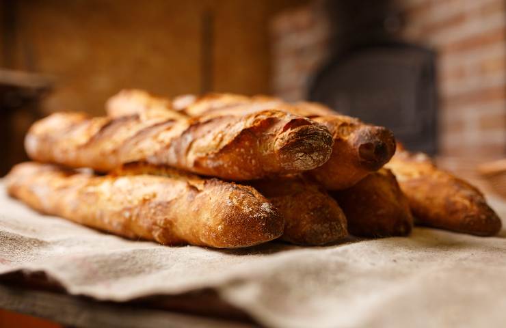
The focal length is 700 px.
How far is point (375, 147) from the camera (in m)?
0.74
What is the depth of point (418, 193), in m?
0.88
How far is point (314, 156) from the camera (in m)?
0.70
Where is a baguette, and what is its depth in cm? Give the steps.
Position in the image: (184, 143)
Opposite edges: (25, 140), (331, 145)
Span in pixels = √((331 − 25)² + (145 − 140)²) = 306 px
Actual span ≈ 34.7 cm
Depth = focal length × actual span ÷ span in pixels = 700 × 34.7 ÷ 306 = 79.4 cm
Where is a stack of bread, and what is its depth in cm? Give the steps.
Position in the image: (235, 175)
Opposite edges: (13, 168), (481, 195)
Span in pixels = √((481 − 13)² + (195 − 168)²) = 469 px
Actual span ≈ 53.8 cm
Depth = focal length × actual span ÷ span in pixels = 700 × 53.8 ÷ 469 = 80.3 cm
